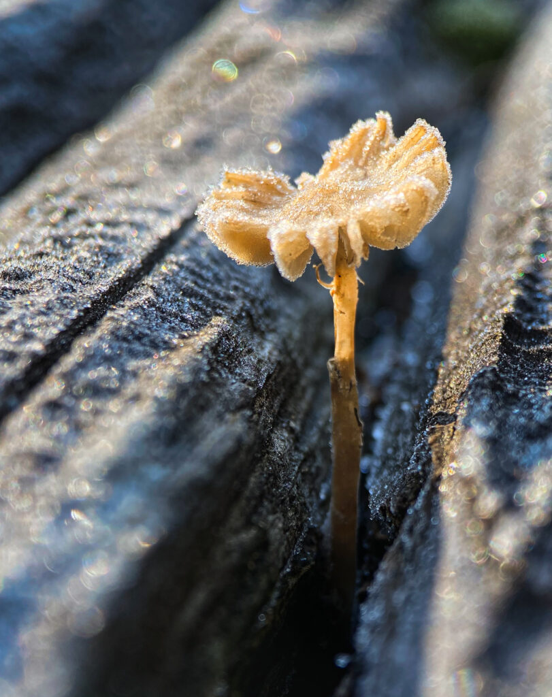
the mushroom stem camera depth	6.8 cm.
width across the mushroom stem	0.2 cm.
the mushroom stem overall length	3.0 cm.
